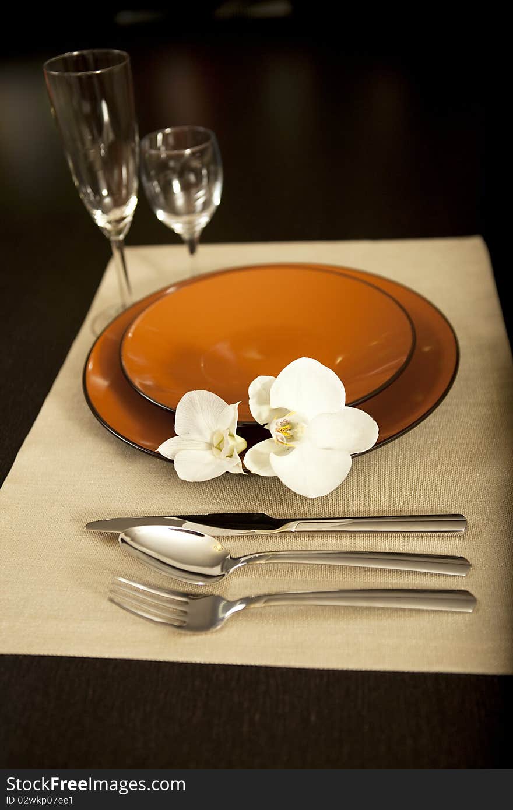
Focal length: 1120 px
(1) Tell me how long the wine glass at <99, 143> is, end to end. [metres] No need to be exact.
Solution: 0.20
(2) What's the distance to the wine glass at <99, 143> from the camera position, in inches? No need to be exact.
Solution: 34
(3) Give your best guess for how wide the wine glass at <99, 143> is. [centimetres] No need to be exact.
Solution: 6
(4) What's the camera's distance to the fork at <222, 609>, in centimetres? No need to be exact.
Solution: 62
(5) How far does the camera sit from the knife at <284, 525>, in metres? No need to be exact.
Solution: 0.67
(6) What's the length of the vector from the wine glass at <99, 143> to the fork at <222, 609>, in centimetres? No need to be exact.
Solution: 40
